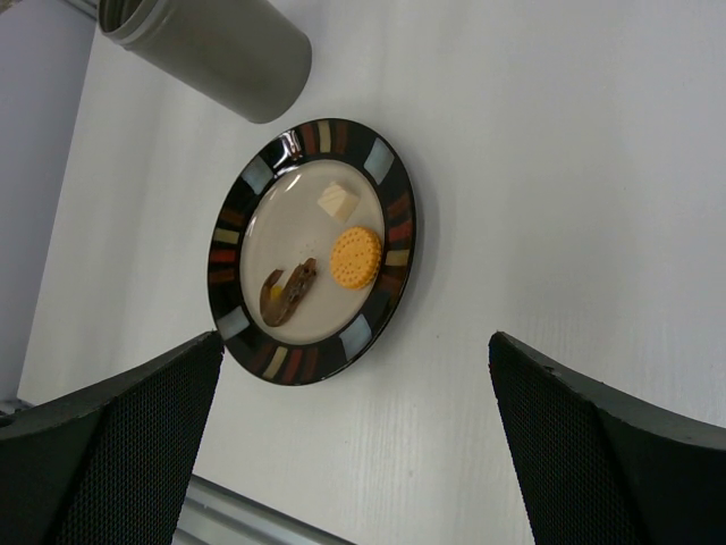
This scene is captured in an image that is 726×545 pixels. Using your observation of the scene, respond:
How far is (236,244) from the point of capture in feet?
1.389

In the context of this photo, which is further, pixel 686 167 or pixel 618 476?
pixel 686 167

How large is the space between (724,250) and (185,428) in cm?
26.5

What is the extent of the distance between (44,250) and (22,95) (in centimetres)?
26.3

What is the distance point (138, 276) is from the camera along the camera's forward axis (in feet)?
1.795

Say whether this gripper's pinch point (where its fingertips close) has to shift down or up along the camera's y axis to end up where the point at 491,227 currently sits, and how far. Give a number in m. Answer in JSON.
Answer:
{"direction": "up", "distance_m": 0.053}

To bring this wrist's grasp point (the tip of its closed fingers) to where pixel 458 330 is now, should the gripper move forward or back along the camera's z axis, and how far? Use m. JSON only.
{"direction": "forward", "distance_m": 0.152}

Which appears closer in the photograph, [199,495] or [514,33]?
[514,33]

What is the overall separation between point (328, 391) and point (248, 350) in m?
0.080

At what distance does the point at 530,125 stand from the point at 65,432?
306 millimetres

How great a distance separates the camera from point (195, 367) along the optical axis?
12.5 cm

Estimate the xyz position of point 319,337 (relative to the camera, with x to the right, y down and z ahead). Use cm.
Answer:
(-3.5, 4.9, 35.4)

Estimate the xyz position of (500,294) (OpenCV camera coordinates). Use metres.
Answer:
(0.090, 0.012, 0.290)

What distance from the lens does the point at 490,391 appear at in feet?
0.927

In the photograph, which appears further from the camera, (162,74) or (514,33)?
(162,74)

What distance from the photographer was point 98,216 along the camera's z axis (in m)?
0.642

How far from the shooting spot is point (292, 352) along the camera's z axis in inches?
14.15

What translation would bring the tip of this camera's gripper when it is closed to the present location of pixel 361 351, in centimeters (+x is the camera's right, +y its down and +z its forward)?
(0.3, 3.2, 16.2)

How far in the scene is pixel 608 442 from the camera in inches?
3.09

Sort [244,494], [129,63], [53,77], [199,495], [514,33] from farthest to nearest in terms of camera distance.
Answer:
[53,77], [129,63], [199,495], [244,494], [514,33]

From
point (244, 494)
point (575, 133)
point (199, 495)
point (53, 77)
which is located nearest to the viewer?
point (575, 133)

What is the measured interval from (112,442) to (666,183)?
0.286 meters

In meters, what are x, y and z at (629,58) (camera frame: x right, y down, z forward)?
(0.164, -0.134, 0.270)

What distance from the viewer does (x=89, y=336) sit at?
596 mm

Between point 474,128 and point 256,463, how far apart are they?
0.326m

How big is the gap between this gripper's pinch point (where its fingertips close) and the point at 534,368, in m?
0.060

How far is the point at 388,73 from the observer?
14.87 inches
